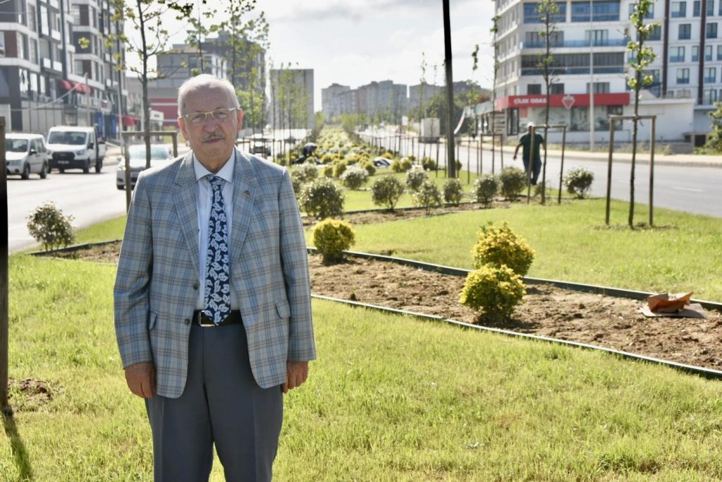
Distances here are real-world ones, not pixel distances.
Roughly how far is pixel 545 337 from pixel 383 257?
192 inches

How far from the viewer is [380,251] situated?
12.7m

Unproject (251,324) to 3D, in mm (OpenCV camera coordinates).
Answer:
(-390, 299, 3158)

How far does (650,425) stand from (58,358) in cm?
422

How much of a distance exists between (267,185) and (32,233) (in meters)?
10.5

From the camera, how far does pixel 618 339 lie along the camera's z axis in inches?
285

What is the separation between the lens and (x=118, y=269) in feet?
10.7

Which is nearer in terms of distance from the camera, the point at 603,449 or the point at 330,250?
the point at 603,449

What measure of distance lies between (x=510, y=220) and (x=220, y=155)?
1345 centimetres

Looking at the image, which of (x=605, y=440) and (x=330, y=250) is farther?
(x=330, y=250)

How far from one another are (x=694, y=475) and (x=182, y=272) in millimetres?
2659

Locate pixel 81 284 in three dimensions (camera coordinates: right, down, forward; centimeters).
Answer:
(-300, 46, 952)

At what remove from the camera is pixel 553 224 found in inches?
600

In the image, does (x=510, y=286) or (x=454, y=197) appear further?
(x=454, y=197)

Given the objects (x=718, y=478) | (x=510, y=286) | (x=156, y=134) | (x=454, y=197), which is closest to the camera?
(x=718, y=478)

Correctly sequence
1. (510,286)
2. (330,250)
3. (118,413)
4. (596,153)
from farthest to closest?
1. (596,153)
2. (330,250)
3. (510,286)
4. (118,413)

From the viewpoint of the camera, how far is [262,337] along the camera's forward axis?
3.20 metres

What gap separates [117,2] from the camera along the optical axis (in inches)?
637

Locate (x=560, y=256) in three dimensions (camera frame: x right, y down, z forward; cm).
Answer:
(264, 20, 1170)

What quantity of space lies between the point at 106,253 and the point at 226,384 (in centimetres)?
1036

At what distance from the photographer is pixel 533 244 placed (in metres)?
13.0

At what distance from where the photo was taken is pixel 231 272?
318 cm

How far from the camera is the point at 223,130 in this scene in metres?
3.21
